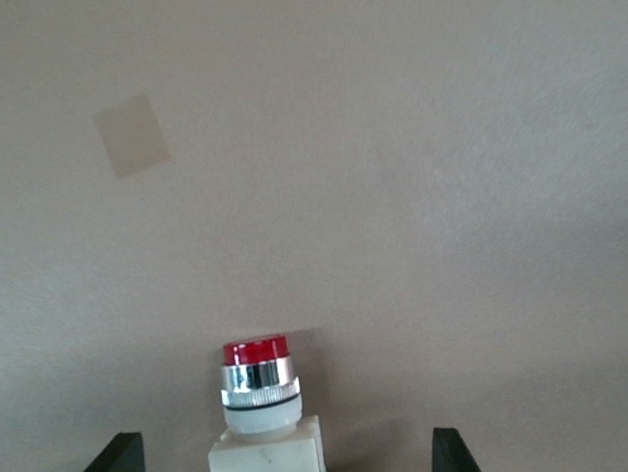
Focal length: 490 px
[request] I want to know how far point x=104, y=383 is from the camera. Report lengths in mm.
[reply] Maybe 190 mm.
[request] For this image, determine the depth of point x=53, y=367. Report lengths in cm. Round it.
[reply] Point x=53, y=367 sits about 19 cm away.
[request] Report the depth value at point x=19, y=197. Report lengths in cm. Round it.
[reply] I'd estimate 20 cm.
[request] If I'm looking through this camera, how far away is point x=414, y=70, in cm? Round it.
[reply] About 19 cm from the camera.
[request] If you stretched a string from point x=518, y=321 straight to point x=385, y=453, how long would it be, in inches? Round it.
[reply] Estimated: 3 in.
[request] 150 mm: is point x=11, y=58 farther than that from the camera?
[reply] Yes.
